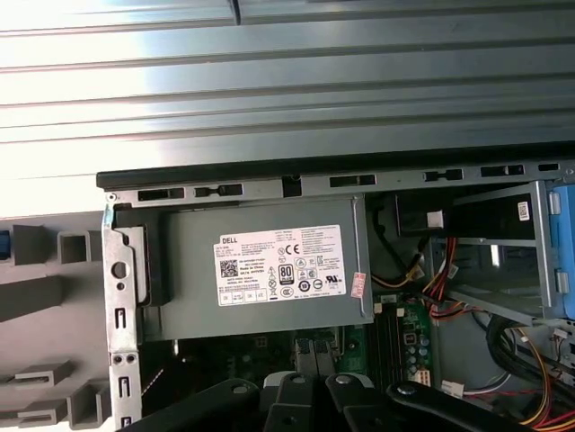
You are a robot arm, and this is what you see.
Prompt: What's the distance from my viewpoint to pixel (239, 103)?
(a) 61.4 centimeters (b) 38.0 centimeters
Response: b

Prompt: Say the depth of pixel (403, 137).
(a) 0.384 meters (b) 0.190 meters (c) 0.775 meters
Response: a

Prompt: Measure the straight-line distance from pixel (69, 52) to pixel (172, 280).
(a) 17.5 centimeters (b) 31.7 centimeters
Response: b

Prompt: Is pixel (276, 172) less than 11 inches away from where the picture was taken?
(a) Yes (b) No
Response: a

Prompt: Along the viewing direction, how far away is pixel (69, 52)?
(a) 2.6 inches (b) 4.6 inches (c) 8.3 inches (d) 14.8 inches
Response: d

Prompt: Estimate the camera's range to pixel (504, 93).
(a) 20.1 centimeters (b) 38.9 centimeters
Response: b

